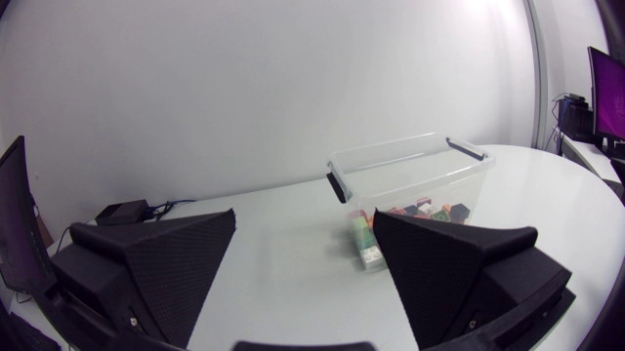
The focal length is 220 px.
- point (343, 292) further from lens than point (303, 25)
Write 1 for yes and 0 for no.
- 0
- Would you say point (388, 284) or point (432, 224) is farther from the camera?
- point (388, 284)
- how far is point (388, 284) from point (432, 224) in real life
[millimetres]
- 321 millimeters
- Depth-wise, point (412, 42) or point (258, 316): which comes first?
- point (258, 316)
